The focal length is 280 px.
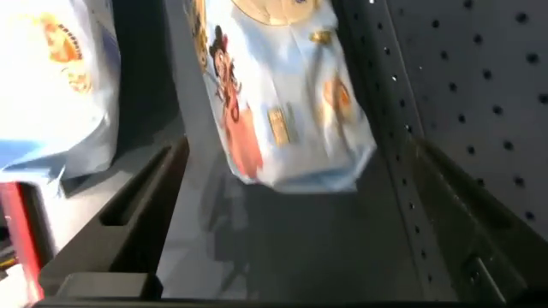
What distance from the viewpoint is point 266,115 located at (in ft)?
0.468

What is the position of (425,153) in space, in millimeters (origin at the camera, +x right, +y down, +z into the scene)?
(59, -1, 108)

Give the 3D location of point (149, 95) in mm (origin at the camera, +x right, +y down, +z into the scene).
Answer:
(-97, -46, 217)

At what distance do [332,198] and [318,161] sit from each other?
5.20 inches

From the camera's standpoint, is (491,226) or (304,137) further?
(304,137)

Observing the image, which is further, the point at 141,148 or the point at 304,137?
the point at 141,148

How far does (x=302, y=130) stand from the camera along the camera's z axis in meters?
0.149

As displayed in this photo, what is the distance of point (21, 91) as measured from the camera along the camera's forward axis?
0.339ft

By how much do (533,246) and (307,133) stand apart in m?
0.099

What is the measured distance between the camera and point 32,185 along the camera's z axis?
0.188 meters

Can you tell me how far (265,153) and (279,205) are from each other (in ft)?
0.384

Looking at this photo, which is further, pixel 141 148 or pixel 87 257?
pixel 141 148

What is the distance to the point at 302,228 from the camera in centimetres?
25.9

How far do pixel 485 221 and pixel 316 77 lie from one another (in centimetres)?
10.5

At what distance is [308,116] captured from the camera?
151 mm

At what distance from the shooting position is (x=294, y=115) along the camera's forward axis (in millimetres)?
147

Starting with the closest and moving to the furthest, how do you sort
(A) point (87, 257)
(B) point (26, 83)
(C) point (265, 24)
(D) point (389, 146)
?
(A) point (87, 257)
(B) point (26, 83)
(C) point (265, 24)
(D) point (389, 146)

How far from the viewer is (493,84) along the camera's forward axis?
20.4cm

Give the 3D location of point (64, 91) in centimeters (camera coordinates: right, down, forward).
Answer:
(-8.0, -2.4, 10.7)

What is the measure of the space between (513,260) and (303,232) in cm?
20.0

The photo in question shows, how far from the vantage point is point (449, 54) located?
0.745 feet

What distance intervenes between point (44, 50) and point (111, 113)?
32mm

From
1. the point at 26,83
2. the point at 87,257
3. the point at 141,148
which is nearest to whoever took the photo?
the point at 87,257
